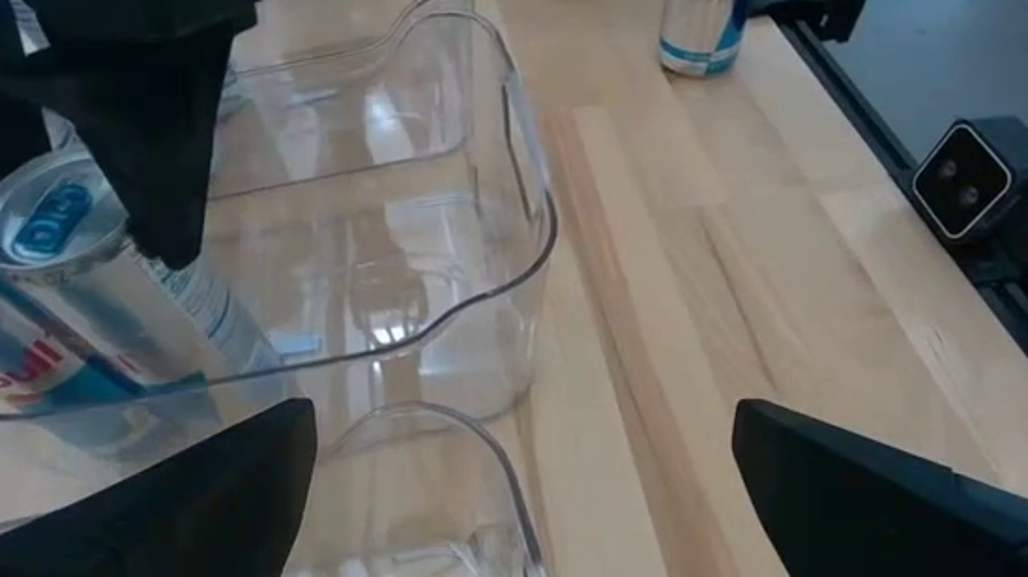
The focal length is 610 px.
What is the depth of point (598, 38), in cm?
43.7
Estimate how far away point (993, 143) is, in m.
0.272
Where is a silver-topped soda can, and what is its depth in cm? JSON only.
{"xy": [704, 17], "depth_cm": 36.1}
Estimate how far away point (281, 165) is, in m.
0.396
